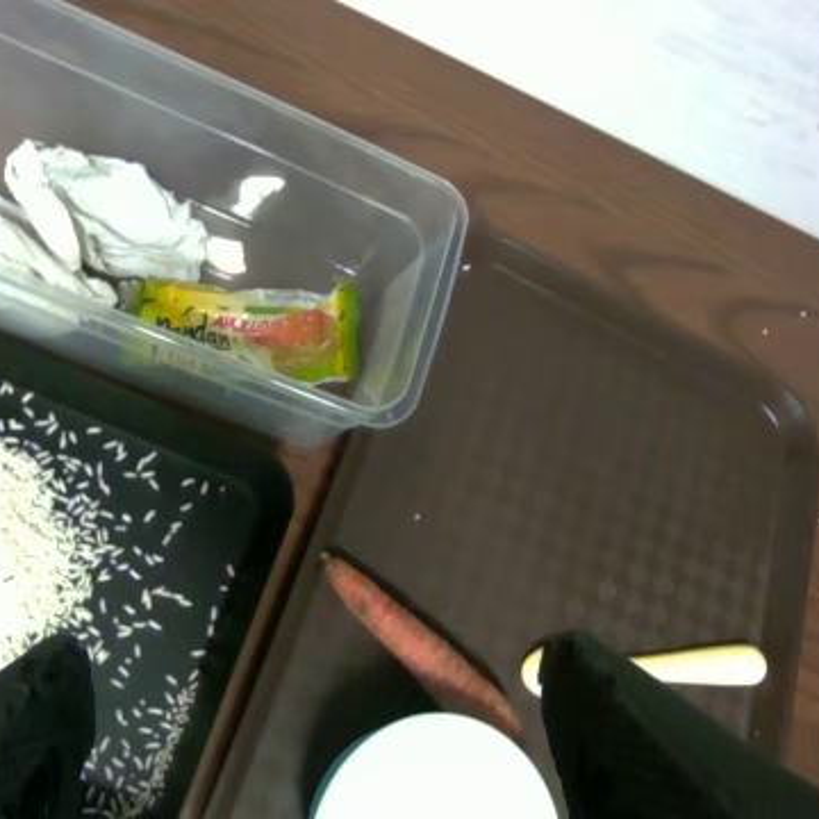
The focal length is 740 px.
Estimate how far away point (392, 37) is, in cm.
50.6
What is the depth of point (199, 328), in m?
0.39
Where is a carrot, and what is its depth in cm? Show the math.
Pixel: (435, 663)
Edges: (326, 568), (516, 738)
Size in pixels = sqrt((516 - 326)^2 + (738 - 568)^2) = 255 px
Actual size: about 12.8 cm
Distance = focal length * actual size / size in pixels = 740 * 12.8 / 255 = 37.1 cm
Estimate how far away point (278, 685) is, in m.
0.37
